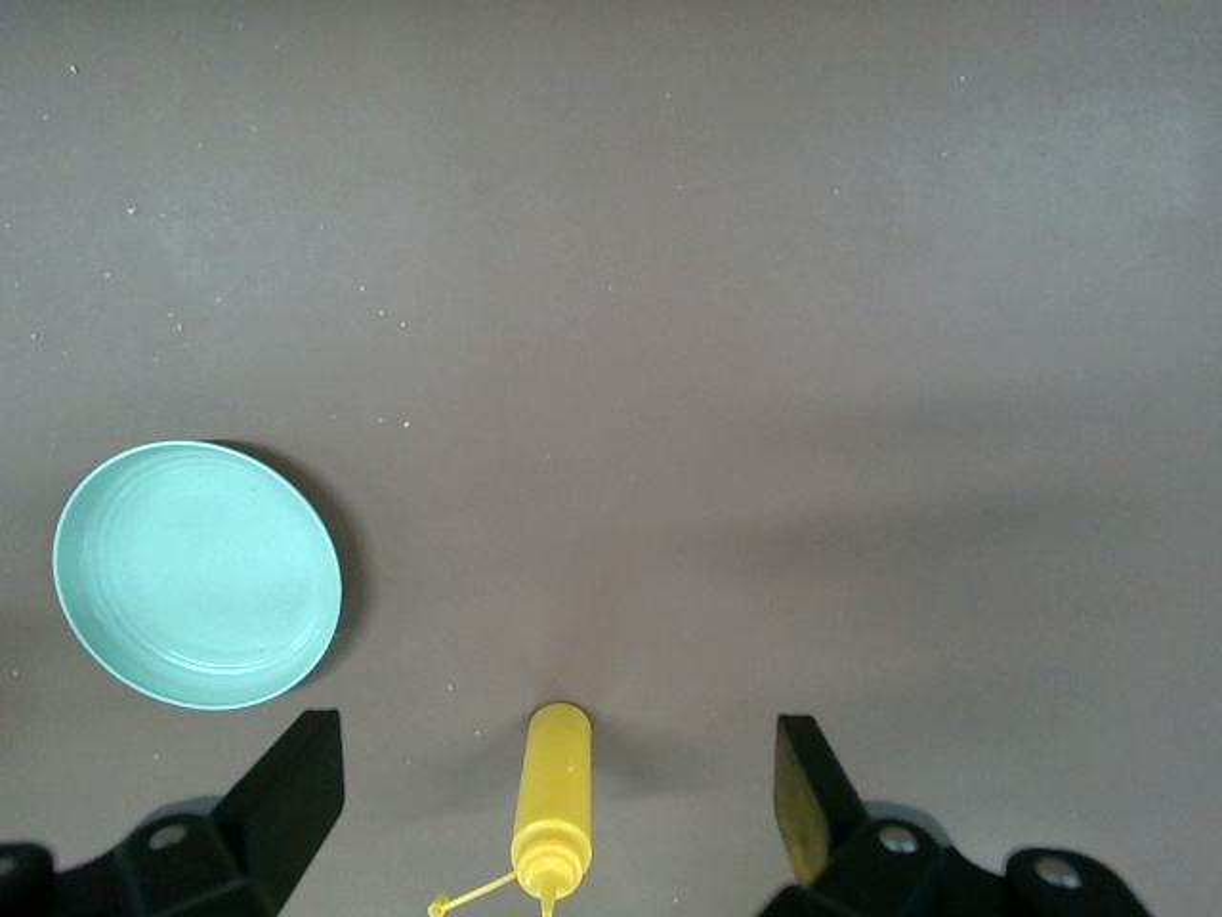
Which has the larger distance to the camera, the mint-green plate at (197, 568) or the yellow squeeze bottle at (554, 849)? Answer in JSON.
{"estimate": "mint-green plate"}
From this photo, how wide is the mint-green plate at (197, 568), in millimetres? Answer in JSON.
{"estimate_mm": 200}
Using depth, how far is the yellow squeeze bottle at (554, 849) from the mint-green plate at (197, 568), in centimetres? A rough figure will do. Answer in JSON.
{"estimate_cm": 33}
